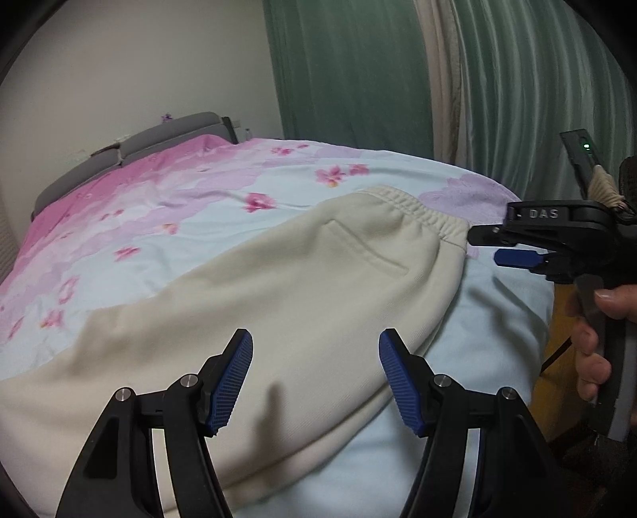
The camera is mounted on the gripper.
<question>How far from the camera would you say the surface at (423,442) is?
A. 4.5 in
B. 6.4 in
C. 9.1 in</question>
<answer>A</answer>
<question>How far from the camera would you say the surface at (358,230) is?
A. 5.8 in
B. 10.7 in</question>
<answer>B</answer>
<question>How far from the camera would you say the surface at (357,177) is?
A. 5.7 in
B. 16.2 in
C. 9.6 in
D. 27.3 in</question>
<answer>B</answer>
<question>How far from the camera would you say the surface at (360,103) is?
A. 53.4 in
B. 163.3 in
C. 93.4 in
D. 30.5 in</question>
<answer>A</answer>
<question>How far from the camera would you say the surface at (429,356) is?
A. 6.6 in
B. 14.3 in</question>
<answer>A</answer>
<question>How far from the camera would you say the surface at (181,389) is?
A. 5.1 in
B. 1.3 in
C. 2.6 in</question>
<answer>C</answer>
